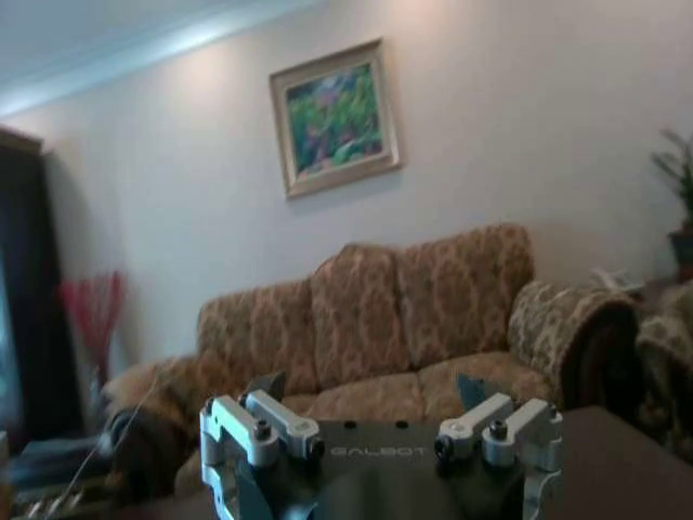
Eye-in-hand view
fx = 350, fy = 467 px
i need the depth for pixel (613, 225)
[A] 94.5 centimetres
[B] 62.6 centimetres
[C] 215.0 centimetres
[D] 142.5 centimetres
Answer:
[C] 215.0 centimetres
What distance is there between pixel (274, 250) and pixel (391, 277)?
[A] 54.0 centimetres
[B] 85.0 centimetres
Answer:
[B] 85.0 centimetres
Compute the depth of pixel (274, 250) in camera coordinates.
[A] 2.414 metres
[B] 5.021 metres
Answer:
[A] 2.414 metres
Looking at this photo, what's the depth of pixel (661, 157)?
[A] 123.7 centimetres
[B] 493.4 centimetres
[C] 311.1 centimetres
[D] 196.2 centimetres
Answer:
[D] 196.2 centimetres
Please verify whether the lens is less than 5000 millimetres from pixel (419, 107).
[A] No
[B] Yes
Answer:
[B] Yes
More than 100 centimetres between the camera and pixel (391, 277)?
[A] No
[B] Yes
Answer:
[B] Yes
